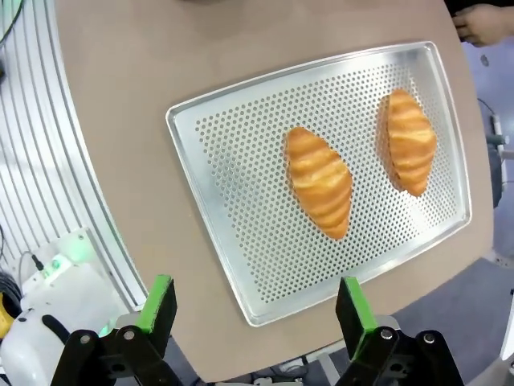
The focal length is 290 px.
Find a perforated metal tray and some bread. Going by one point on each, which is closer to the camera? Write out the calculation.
Perforated metal tray: pixel (283, 265), depth ≈ 37.8 cm
Bread: pixel (320, 176), depth ≈ 31.8 cm
Compare the depths: 31.8 < 37.8
Closer to the camera: bread
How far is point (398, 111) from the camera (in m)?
0.33
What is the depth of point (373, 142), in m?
0.36
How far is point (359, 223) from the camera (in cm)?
38.3
